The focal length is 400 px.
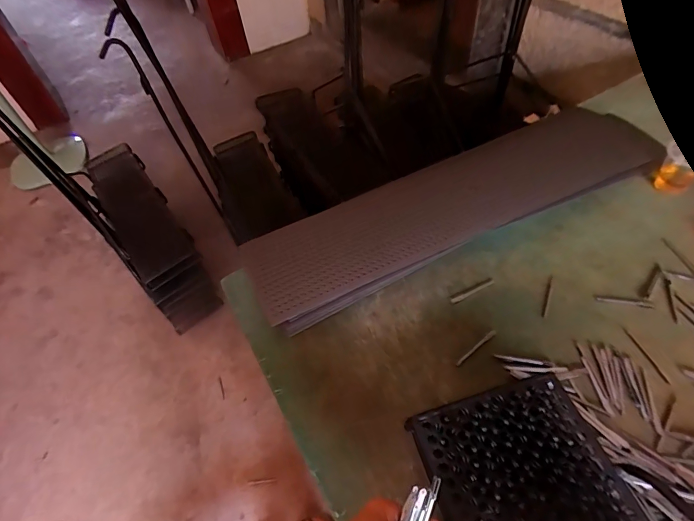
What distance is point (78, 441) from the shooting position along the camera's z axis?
0.99m

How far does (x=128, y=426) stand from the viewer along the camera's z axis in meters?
1.01

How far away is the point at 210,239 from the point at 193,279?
0.44m

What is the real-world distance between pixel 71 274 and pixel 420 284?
52.28 inches

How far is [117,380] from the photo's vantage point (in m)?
1.09

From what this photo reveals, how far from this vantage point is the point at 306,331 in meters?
0.49

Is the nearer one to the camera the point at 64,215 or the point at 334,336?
the point at 334,336

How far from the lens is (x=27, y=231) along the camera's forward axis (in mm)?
1475

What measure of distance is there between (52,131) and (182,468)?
59.43 inches

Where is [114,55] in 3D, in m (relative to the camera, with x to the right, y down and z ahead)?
(-1.103, -0.972, 1.876)

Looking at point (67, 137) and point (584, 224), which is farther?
point (67, 137)

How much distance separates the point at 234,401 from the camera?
106.1 centimetres

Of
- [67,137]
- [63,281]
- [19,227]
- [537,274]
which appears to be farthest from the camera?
[67,137]

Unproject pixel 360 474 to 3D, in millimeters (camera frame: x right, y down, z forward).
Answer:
(14, 211, 391)

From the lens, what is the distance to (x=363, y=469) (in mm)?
395

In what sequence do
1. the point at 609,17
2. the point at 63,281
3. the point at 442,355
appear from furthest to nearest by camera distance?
1. the point at 63,281
2. the point at 609,17
3. the point at 442,355

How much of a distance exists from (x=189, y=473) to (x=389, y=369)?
28.84 inches

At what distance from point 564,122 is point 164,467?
110.3 cm

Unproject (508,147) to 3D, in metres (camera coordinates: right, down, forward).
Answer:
(0.258, -0.181, 0.634)

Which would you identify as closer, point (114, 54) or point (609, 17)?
point (609, 17)

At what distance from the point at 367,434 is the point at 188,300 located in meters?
0.80

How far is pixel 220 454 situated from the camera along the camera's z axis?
0.96 meters

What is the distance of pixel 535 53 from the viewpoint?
1.20m
